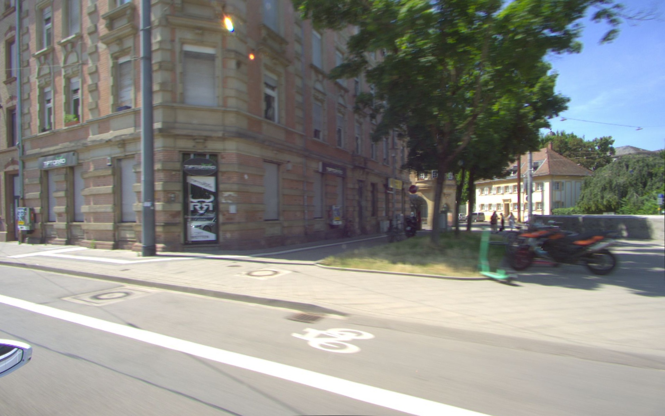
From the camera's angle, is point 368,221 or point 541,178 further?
point 541,178

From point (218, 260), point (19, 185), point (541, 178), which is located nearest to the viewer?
point (218, 260)

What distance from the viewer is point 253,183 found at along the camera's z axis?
13.1 m

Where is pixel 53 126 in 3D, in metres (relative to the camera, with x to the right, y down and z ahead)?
(-12.43, -3.78, 15.14)

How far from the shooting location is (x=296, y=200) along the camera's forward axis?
15.7m

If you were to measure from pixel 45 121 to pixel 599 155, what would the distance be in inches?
3895

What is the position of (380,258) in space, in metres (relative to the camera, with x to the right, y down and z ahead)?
(1.40, 1.26, 10.04)

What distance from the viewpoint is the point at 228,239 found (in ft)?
40.1

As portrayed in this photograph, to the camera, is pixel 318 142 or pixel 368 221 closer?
pixel 318 142

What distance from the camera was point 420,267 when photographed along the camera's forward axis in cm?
850

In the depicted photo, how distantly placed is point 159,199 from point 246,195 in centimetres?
292

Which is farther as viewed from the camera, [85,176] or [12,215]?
[12,215]

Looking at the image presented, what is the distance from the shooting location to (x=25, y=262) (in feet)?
33.4

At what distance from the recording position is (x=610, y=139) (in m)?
79.6

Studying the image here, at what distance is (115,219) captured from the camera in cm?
1301

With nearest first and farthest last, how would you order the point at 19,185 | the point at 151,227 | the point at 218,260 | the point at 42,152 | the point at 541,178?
the point at 218,260
the point at 151,227
the point at 42,152
the point at 19,185
the point at 541,178

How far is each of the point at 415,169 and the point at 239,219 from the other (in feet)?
27.5

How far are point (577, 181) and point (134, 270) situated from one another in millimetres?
67578

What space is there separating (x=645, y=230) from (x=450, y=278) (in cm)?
1820

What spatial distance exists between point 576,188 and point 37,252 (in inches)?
2716

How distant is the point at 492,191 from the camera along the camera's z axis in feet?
223

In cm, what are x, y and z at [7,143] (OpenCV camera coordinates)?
(-1668, -348, 1744)

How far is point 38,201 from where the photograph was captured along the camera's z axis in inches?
636
